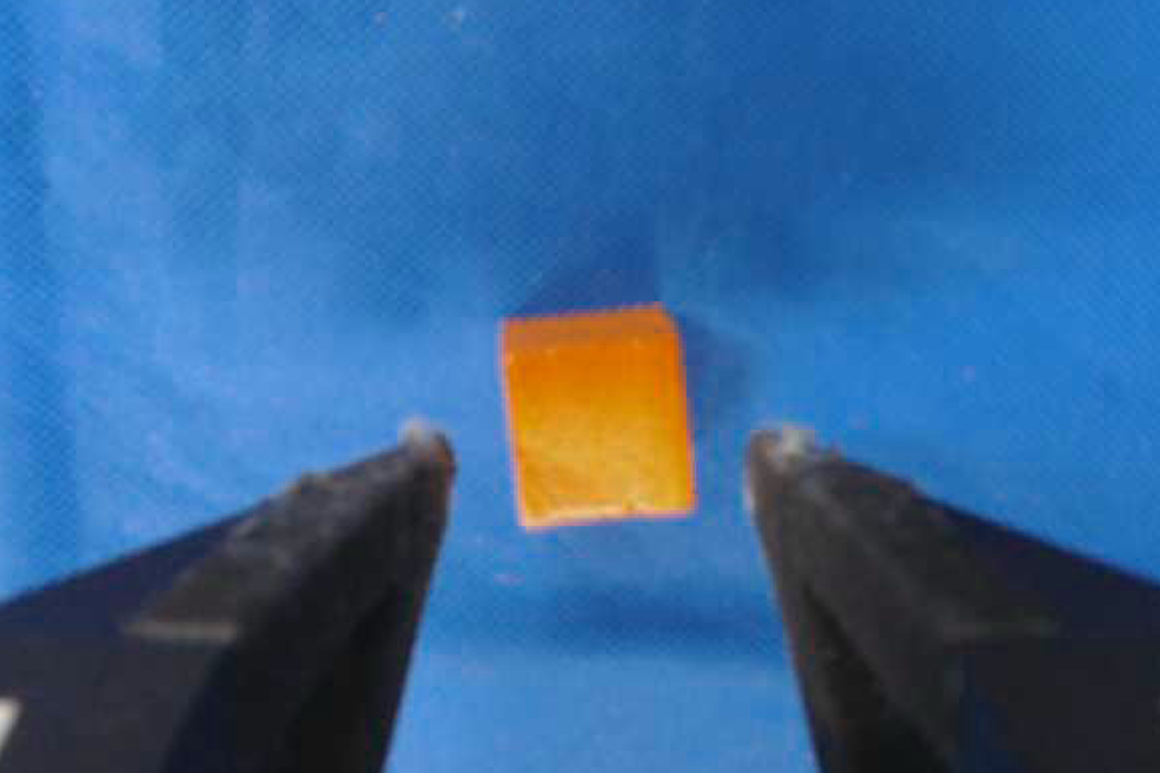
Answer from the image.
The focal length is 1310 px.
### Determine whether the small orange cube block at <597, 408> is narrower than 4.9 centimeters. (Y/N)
Y

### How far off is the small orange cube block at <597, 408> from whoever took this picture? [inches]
7.1

